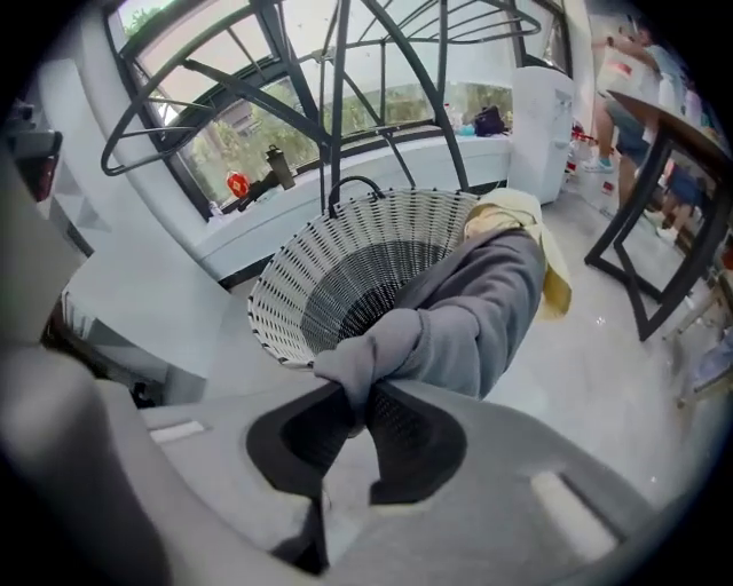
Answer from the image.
The distance between the lens and the grey garment at column 481, row 309 is 13.2 cm.
The estimated depth of the basket at column 343, row 275 from the camera is 48.3 cm.
The actual distance between the basket at column 343, row 275 and the grey garment at column 481, row 309 is close to 39.0 cm.
